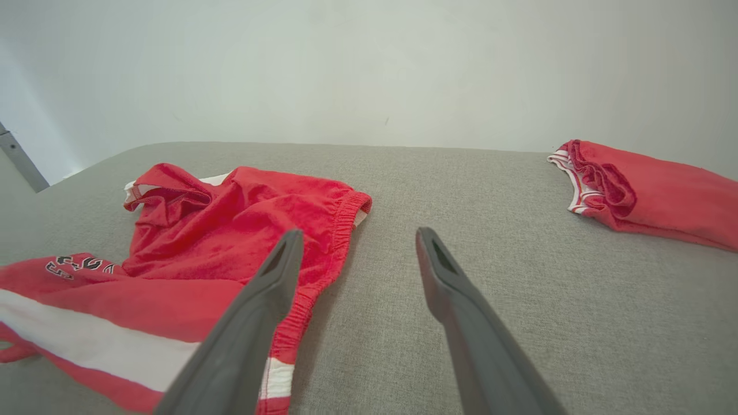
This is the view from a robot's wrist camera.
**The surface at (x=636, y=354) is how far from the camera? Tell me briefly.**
The camera sees the surface at (x=636, y=354) at a depth of 17.1 cm.

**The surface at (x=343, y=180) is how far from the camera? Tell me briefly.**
The camera sees the surface at (x=343, y=180) at a depth of 36.0 cm.

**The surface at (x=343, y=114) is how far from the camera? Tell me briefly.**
The camera sees the surface at (x=343, y=114) at a depth of 64.0 cm.

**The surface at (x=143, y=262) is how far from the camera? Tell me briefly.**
The camera sees the surface at (x=143, y=262) at a depth of 24.4 cm.

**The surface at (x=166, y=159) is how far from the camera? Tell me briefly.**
The camera sees the surface at (x=166, y=159) at a depth of 48.3 cm.

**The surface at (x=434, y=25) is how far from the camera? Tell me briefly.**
The camera sees the surface at (x=434, y=25) at a depth of 50.7 cm.

